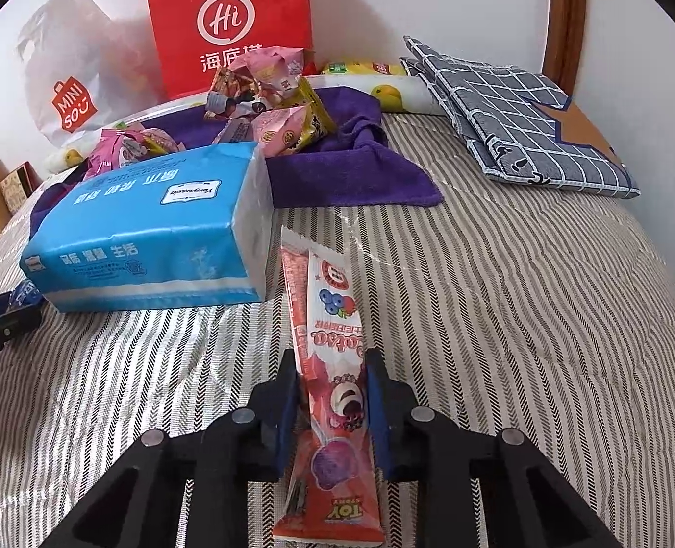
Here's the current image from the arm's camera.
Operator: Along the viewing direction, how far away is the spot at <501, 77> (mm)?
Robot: The distance from the camera to the spot at <501, 77> is 348 millimetres.
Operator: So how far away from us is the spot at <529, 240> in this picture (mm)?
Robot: From the viewpoint of this photo, the spot at <529, 240> is 183 millimetres away.
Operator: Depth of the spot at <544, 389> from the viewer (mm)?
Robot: The estimated depth of the spot at <544, 389> from the camera is 111 millimetres.
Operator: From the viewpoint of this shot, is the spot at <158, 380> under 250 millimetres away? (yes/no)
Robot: Yes
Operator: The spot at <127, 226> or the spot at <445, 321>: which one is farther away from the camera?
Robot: In this photo, of the spot at <127, 226> and the spot at <445, 321>, the more distant one is the spot at <445, 321>.
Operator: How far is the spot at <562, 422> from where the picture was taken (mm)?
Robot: Seen from the camera, the spot at <562, 422> lies at a depth of 98 millimetres.
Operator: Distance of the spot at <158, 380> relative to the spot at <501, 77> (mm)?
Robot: Measured point to point, the spot at <501, 77> and the spot at <158, 380> are 549 millimetres apart.
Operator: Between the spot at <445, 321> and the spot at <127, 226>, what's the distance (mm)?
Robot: From the spot at <445, 321> to the spot at <127, 226> it is 157 millimetres.
